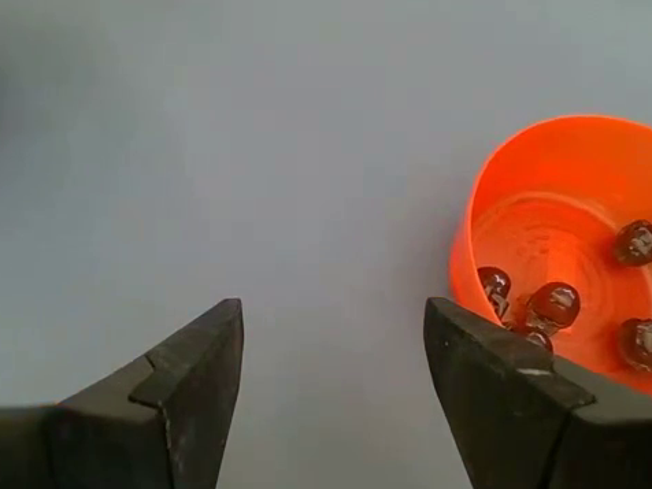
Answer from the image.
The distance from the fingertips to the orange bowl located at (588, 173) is 6.3 inches.
